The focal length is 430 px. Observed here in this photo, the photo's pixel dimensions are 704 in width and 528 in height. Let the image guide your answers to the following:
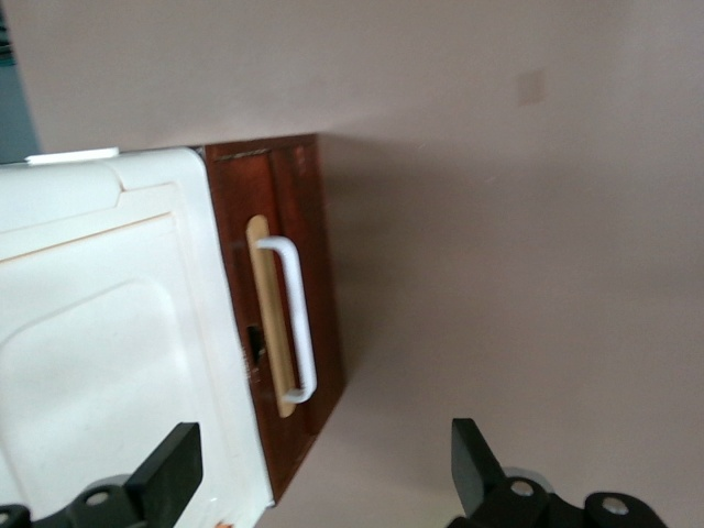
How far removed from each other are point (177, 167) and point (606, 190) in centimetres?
39.8

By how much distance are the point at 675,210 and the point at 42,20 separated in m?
0.790

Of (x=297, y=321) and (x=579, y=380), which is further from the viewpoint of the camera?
(x=579, y=380)

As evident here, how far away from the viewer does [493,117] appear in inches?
17.16

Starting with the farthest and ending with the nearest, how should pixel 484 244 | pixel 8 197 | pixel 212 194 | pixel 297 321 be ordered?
pixel 484 244, pixel 297 321, pixel 212 194, pixel 8 197

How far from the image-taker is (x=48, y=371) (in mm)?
214

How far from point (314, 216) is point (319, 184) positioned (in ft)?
0.139

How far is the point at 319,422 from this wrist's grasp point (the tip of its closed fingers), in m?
0.378

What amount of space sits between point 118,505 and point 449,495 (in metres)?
0.622

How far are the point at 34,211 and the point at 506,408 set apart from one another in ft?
1.736

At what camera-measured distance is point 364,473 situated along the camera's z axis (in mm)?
662

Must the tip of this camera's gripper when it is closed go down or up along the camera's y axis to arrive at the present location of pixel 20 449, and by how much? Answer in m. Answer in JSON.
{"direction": "down", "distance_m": 0.033}

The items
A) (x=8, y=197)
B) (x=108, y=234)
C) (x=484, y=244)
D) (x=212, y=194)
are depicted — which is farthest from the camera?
(x=484, y=244)

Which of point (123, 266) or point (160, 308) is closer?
point (123, 266)

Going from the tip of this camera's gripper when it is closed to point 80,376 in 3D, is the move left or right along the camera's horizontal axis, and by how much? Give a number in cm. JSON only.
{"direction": "left", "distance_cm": 13.7}

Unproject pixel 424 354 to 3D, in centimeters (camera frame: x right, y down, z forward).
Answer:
(9.0, 11.0, 55.6)

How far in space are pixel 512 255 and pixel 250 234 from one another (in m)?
0.288

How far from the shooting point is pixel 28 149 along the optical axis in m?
0.651

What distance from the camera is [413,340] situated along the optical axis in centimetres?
55.3

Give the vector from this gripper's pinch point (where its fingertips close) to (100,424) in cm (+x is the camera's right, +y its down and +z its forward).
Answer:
(-13.3, 3.5, 7.7)

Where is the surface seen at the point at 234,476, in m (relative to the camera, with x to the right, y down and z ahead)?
(-0.102, 0.174, 0.358)

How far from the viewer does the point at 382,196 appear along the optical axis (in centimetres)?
50.0

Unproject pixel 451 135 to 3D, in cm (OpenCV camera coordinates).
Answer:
(10.3, -14.4, 45.5)

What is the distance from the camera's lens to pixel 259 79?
1.637ft

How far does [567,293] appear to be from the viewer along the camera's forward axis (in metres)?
0.472

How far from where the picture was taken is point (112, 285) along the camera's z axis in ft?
0.811

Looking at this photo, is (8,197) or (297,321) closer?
(8,197)
